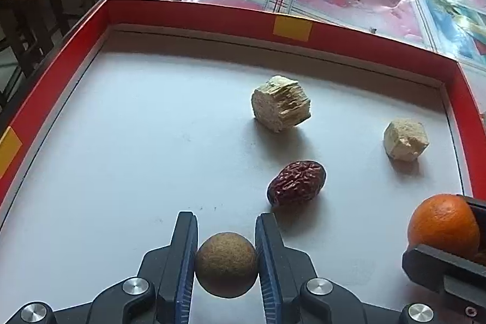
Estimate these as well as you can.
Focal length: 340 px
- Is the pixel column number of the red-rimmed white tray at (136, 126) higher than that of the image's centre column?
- no
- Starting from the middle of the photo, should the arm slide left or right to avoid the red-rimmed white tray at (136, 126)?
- right
